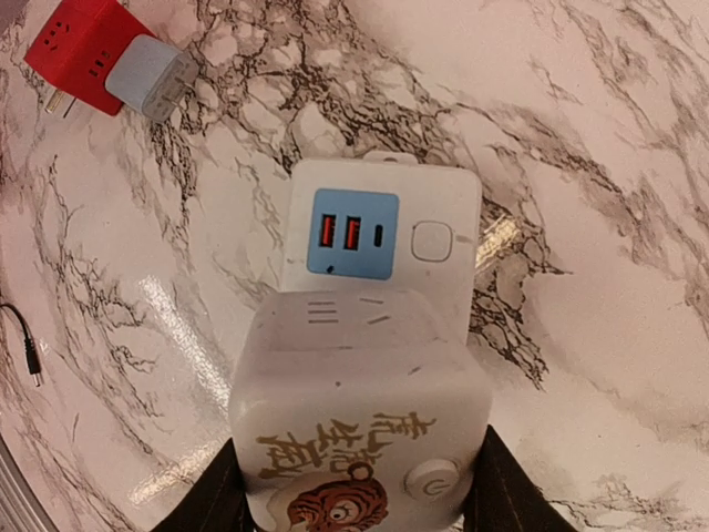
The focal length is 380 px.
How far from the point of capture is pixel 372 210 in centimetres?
14.9

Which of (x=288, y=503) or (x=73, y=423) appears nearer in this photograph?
(x=288, y=503)

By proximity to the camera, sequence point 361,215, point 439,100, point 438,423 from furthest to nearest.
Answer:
1. point 439,100
2. point 361,215
3. point 438,423

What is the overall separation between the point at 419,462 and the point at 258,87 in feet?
0.632

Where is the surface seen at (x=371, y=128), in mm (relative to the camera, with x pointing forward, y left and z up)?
(180, -13, 67)

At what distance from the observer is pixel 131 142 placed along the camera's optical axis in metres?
0.203

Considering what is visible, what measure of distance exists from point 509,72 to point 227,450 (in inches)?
8.00

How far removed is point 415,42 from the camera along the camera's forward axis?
0.585ft

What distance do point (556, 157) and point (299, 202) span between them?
127 mm

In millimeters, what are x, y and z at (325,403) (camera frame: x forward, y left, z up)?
(68, 4, -26)

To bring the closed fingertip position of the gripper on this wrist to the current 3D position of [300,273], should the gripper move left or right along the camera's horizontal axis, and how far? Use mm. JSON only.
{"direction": "left", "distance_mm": 19}

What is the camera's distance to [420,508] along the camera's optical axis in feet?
0.255

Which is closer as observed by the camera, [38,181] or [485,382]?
[485,382]

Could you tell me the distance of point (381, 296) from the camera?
0.112 meters

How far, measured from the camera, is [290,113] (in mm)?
187

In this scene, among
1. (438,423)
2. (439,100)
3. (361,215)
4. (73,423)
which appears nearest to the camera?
(438,423)

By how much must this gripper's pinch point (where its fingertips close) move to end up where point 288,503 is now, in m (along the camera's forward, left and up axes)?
(-0.020, 0.014, -0.002)

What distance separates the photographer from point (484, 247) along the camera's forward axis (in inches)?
6.71

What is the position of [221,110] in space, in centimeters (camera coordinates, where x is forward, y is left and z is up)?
(19.4, 6.9, 8.5)

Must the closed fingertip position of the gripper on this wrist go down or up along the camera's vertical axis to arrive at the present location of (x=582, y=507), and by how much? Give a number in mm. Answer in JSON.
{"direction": "down", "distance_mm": 84}

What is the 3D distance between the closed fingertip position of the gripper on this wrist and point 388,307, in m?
0.042

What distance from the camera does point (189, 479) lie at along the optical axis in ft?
0.622

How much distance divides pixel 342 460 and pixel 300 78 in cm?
18.3

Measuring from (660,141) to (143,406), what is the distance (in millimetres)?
336

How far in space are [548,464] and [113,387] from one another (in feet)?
0.834

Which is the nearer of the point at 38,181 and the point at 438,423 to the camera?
the point at 438,423

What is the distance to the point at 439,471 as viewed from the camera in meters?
0.073
